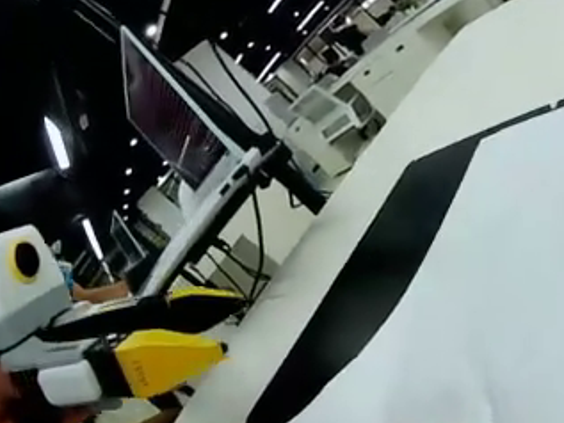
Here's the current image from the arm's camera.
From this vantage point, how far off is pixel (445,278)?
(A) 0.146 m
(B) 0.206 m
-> B
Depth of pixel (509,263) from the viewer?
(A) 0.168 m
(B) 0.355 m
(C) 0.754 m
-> A
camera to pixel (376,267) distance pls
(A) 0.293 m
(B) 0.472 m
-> A
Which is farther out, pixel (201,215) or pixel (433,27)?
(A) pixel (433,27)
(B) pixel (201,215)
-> A
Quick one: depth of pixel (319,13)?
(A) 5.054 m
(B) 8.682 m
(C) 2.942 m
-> A
